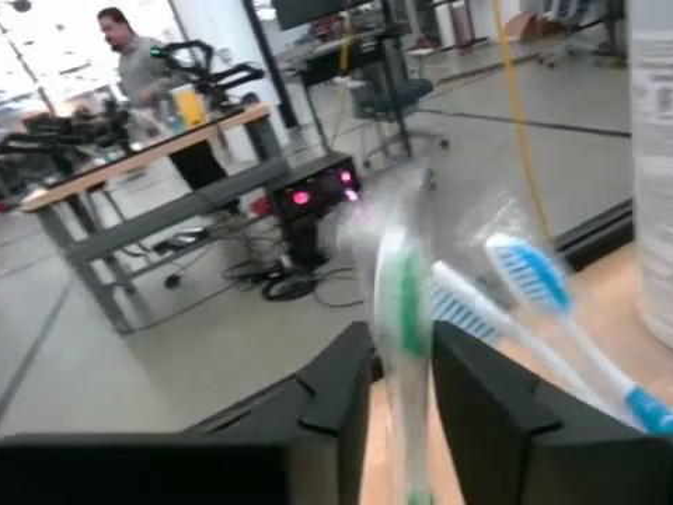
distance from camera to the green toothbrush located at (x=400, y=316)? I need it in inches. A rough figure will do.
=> 5 inches
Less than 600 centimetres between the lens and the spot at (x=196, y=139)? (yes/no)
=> yes
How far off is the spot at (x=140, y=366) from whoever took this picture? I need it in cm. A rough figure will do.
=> 217 centimetres
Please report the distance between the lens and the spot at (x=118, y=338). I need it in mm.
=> 2492 millimetres
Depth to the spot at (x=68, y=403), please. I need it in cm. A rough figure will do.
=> 210 centimetres
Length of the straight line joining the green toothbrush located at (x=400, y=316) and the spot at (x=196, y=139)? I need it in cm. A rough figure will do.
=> 232 centimetres
